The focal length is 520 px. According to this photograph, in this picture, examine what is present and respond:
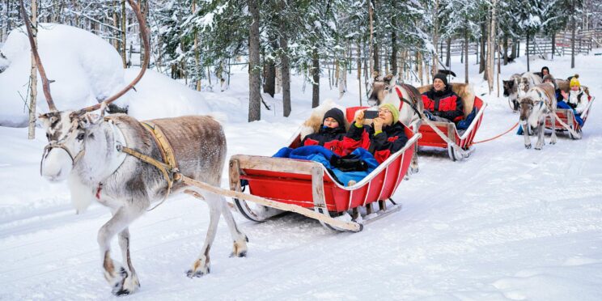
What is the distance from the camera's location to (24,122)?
12219 mm

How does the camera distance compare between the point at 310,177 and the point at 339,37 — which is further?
the point at 339,37

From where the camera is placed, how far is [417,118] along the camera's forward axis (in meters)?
9.77

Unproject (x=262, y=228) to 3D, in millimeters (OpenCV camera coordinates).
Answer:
(-438, 890, 5945)

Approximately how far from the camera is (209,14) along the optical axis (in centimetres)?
1430

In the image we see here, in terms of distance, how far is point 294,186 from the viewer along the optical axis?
5.58 m

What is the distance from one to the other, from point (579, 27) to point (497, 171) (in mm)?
57592

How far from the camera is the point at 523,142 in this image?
12.2m

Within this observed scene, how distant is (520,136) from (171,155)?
10944 millimetres

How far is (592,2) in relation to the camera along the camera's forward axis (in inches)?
2127

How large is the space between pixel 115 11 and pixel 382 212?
20.7 meters

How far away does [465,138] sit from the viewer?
10242mm

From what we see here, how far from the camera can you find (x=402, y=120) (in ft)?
31.1

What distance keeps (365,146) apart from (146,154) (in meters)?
3.54

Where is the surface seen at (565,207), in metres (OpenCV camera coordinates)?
(3.29, 0.71, 6.47)

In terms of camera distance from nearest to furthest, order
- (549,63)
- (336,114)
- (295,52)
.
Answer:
(336,114) → (295,52) → (549,63)

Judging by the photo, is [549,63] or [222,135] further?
[549,63]

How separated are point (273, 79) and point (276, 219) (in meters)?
17.8

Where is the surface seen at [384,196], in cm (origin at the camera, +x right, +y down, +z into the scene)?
(103, 56, 643)

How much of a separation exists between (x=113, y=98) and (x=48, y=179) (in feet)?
3.46

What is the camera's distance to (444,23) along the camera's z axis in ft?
101

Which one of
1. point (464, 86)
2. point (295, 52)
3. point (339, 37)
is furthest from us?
point (339, 37)

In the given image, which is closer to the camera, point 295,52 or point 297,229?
point 297,229
